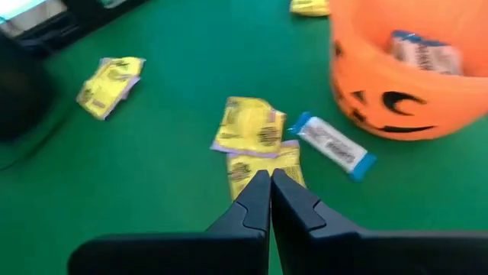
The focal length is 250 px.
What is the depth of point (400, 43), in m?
0.279
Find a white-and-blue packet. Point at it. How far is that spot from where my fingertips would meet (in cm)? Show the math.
Where the fingertips would meet: at (272, 179), depth ≈ 10.9 cm
White-and-blue packet: at (331, 145), depth ≈ 27.5 cm
Forward = object depth - fingertip depth = 27.5 - 10.9 = 16.6 cm
Right of the fingertips ≈ 8.2 cm
Down from the fingertips ≈ -1.0 cm
Distance = sqrt(forward^2 + right^2 + down^2) = sqrt(16.6^2 + 8.2^2 + (-1.0)^2) = 18.5 cm
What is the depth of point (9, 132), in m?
0.359
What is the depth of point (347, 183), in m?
0.264
